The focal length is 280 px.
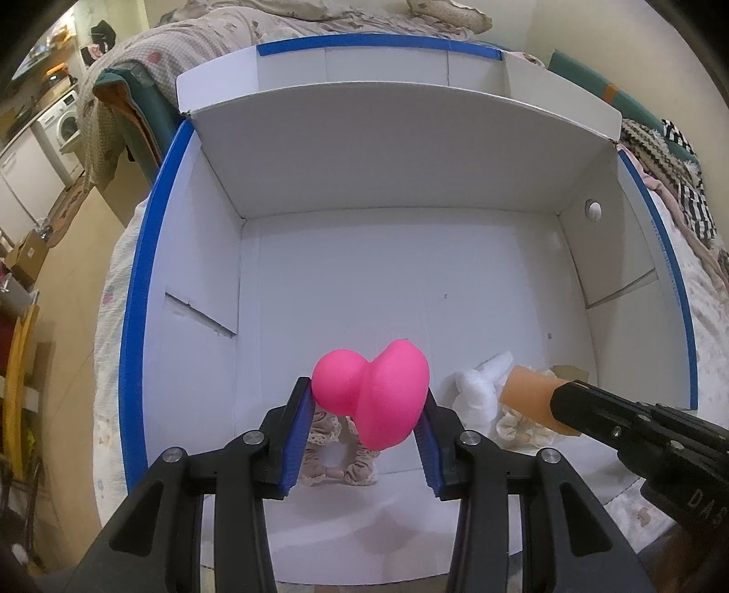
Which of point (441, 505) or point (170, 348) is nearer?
point (170, 348)

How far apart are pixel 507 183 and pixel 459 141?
7.2 cm

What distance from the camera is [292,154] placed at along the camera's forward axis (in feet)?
0.550

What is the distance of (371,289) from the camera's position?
21.4 centimetres

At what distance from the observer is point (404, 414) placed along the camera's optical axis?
0.086 meters

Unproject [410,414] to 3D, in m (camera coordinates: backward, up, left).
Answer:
(-0.087, -0.034, -0.016)

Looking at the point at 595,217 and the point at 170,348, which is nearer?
the point at 170,348

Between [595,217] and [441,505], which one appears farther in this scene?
[595,217]

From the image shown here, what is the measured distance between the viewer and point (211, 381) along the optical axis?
0.152 m

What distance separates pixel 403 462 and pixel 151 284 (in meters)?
0.186

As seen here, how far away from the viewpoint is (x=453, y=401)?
0.619 ft

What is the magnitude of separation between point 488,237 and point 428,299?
0.088 metres

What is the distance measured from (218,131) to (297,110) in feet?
0.171

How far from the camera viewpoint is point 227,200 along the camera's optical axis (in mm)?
195

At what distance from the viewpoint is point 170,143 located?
324 millimetres

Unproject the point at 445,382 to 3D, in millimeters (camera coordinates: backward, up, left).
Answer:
(-193, -52, -61)

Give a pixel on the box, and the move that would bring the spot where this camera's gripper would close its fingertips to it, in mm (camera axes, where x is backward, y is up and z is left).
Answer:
[410,283], offset (-85, 56, -39)

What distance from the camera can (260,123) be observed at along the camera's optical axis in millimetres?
137
